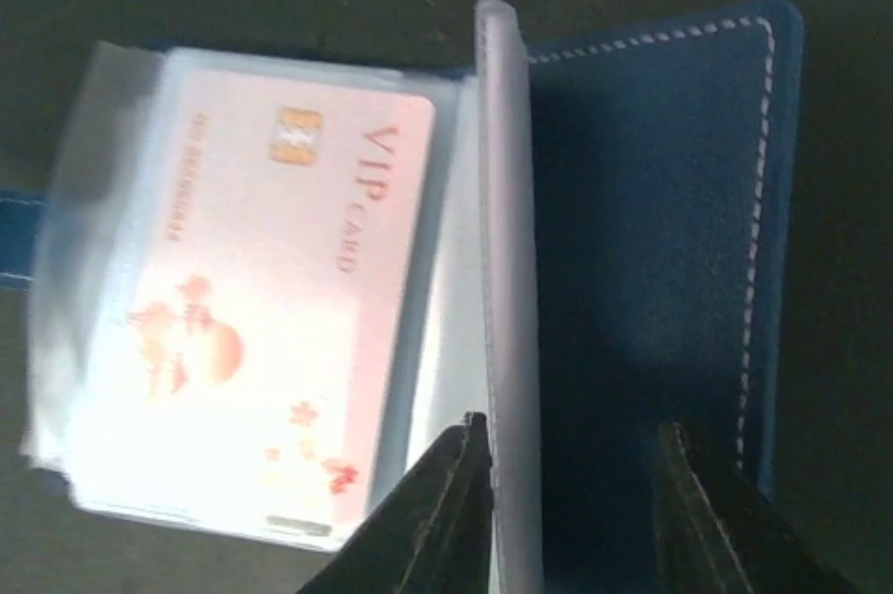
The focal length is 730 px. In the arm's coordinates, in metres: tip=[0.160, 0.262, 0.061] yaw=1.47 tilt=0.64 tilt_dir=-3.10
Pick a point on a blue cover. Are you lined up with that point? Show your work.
Blue cover: pixel (663, 117)
Where the gripper would land if lowered vertically: (583, 448)
Error right in the image ≈ 0.013 m
Error up in the image ≈ 0.051 m
Image right, in the arm's axes = (cos(yaw), sin(yaw)) = (cos(1.47), sin(1.47)) = (0.101, 0.995)
Image up, in the arm's axes = (-sin(yaw), cos(yaw)) = (-0.995, 0.101)
Move = error right × image right + error up × image up = 0.013 × (0.101, 0.995) + 0.051 × (-0.995, 0.101) = (-0.049, 0.018) m
Target = tip + move = (0.160, 0.262) + (-0.049, 0.018) = (0.111, 0.280) m
Distance to move = √((-0.049)² + 0.018²) = 0.052 m
Lined up (within 0.02 m)? 0.052 ≥ 0.02, so no
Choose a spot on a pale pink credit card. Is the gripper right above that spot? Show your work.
Pale pink credit card: pixel (271, 284)
Where the gripper would land if lowered vertically: (583, 448)
Error right in the image ≈ -0.064 m
Error up in the image ≈ 0.027 m
Image right, in the arm's axes = (cos(yaw), sin(yaw)) = (cos(1.47), sin(1.47)) = (0.101, 0.995)
Image up, in the arm's axes = (-sin(yaw), cos(yaw)) = (-0.995, 0.101)
Move = error right × image right + error up × image up = -0.064 × (0.101, 0.995) + 0.027 × (-0.995, 0.101) = (-0.033, -0.061) m
Target = tip + move = (0.160, 0.262) + (-0.033, -0.061) = (0.127, 0.201) m
Distance to move = √((-0.033)² + (-0.061)²) = 0.069 m
Lined up (within 0.02 m)? 0.069 ≥ 0.02, so no
